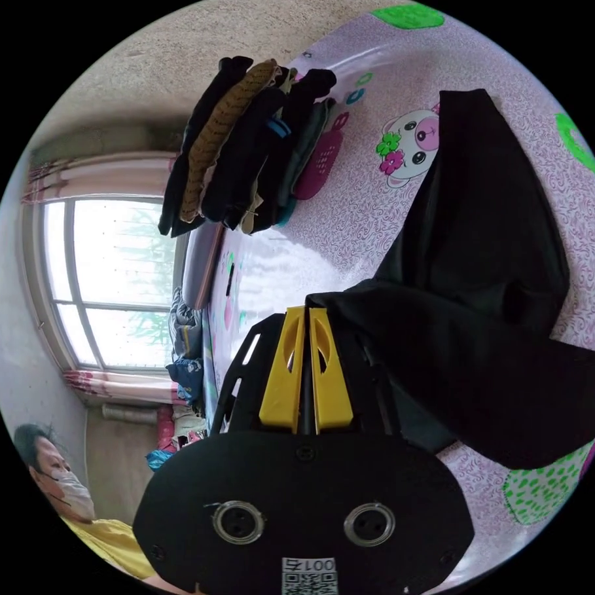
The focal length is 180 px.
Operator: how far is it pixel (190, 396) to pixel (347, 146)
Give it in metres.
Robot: Around 1.688 m.
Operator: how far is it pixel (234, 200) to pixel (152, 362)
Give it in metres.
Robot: Around 3.278 m.
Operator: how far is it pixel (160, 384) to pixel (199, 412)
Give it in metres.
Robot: Around 1.491 m.
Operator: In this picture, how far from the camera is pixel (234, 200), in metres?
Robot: Around 0.292 m.
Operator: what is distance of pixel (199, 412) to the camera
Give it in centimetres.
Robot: Around 127.7 cm.
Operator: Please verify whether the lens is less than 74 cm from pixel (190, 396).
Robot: No.
